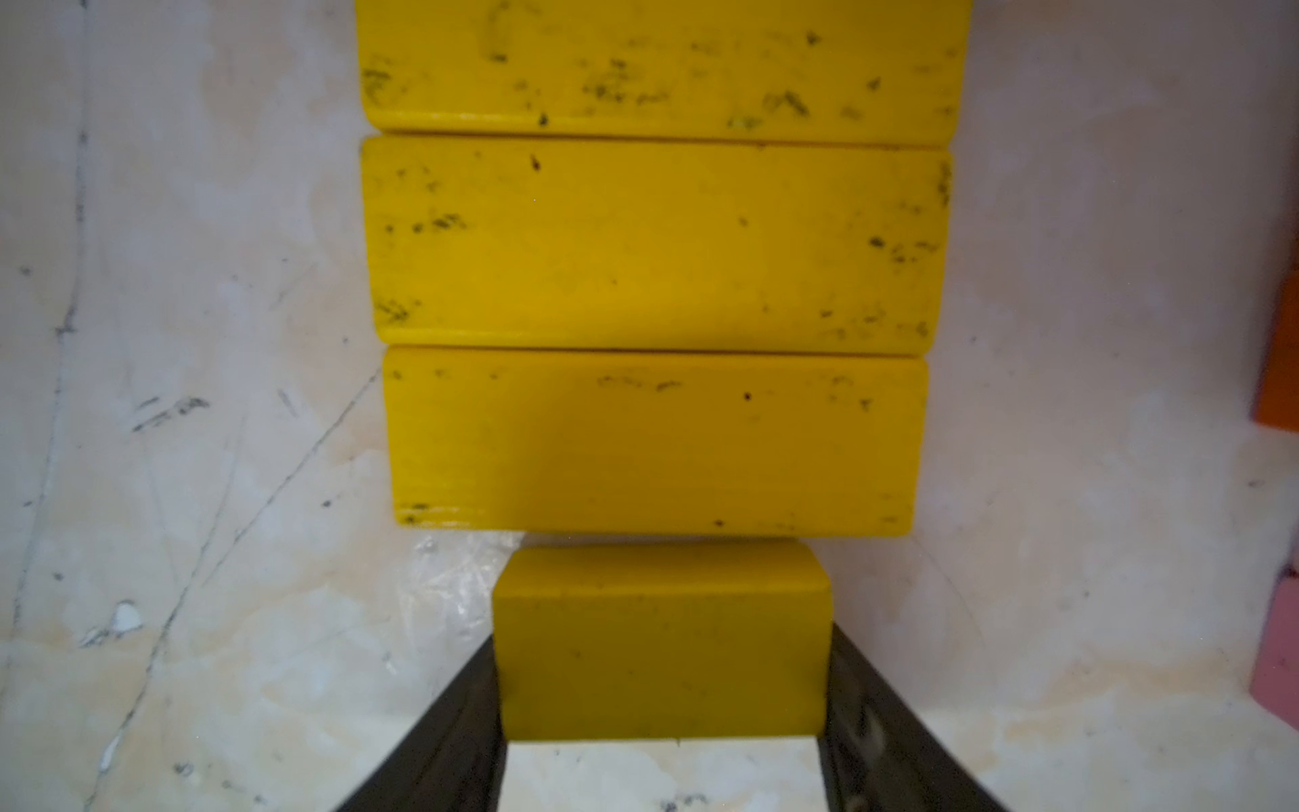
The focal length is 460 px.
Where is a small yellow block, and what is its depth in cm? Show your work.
Location: (656, 641)
Edges: (495, 644), (830, 636)
Size in the image = √((830 − 495)² + (644 − 636)²) = 335 px
Actual size ≈ 6.0 cm
Depth = focal length × actual size ÷ size in the image = 460 × 6.0 ÷ 335 = 8.2 cm
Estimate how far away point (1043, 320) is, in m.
0.09
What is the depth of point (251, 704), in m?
0.10
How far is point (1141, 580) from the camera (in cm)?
10.0
